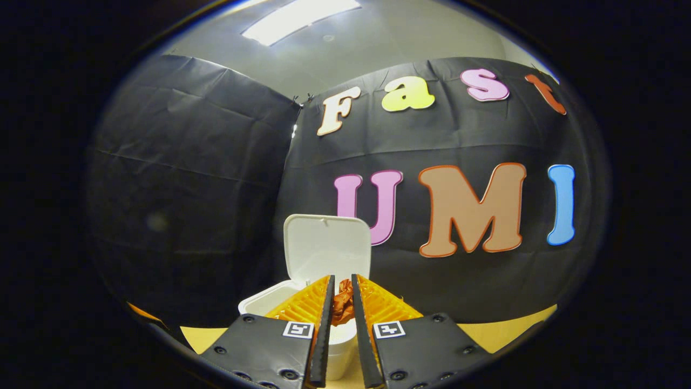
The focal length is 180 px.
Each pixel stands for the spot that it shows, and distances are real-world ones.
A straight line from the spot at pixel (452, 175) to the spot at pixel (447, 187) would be 1.8 inches long.
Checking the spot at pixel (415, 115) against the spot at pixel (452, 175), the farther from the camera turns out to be the spot at pixel (415, 115).
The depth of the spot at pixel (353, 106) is 30.6 inches.
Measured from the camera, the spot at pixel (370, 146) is 26.3 inches away.
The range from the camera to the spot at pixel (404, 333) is 2.3 inches.
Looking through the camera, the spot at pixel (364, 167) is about 26.4 inches away.
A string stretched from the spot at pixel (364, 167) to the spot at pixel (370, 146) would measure 4.3 inches.
